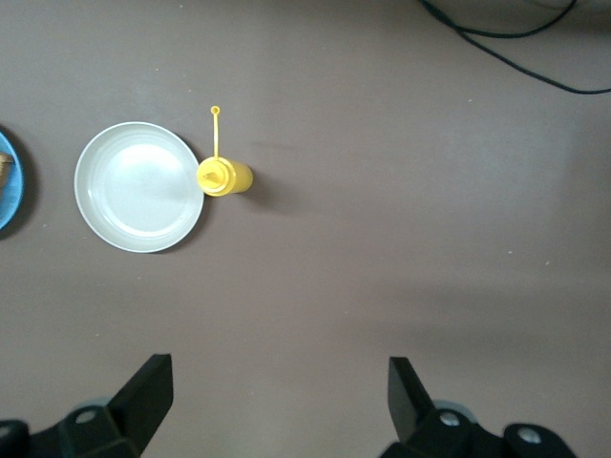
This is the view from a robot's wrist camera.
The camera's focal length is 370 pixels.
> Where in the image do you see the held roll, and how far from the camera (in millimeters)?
I don't see any held roll in this image.
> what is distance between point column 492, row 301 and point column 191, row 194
~509 mm
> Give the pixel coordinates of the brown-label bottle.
I can't tell, because I don't see any brown-label bottle.
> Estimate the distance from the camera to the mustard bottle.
~436 mm
